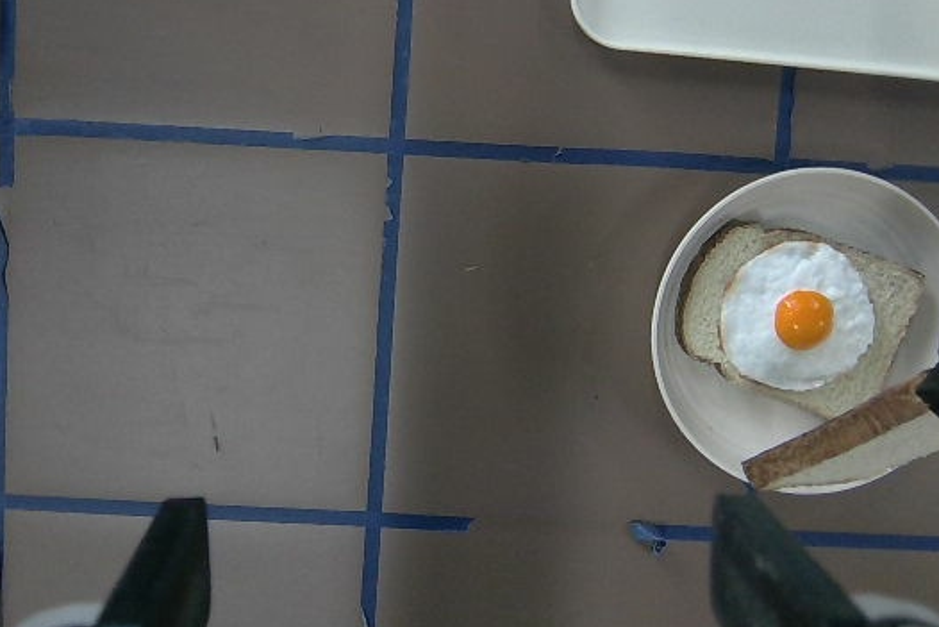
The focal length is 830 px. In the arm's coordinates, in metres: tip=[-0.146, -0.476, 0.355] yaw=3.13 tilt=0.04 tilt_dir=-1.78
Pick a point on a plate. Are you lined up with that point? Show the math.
Plate: pixel (857, 209)
Where the gripper would land: (404, 275)
Offset right in the picture ≈ 0.278 m
Offset up in the picture ≈ 0.039 m
Picture right, in the arm's axes = (cos(yaw), sin(yaw)) = (cos(3.13), sin(3.13)) = (-1.000, 0.012)
Picture up, in the arm's axes = (-sin(yaw), cos(yaw)) = (-0.012, -1.000)
Move = offset right × picture right + offset up × picture up = 0.278 × (-1.000, 0.012) + 0.039 × (-0.012, -1.000) = (-0.278, -0.036) m
New position = tip + move = (-0.146, -0.476) + (-0.278, -0.036) = (-0.424, -0.512) m
Length of the move = √((-0.278)² + (-0.036)²) = 0.280 m
Lined up (within 0.02 m)? 0.280 ≥ 0.02, so no
